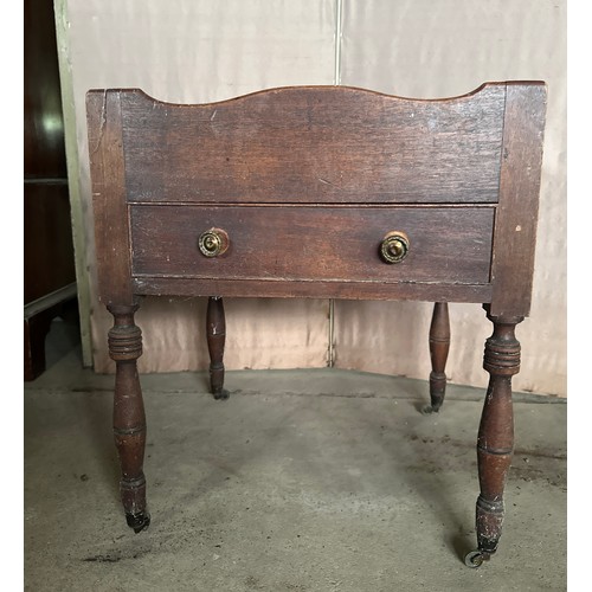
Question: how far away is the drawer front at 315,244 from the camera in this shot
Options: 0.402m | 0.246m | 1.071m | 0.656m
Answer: 1.071m

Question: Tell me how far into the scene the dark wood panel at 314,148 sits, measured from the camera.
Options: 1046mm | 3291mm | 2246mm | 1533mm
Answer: 1046mm

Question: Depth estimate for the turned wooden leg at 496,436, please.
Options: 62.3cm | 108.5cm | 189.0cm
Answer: 108.5cm

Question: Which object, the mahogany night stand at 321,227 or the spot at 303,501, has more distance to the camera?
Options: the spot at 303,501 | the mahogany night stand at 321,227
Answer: the spot at 303,501

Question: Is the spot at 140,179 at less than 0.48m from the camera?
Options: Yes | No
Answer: No

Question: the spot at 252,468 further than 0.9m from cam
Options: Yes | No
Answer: Yes

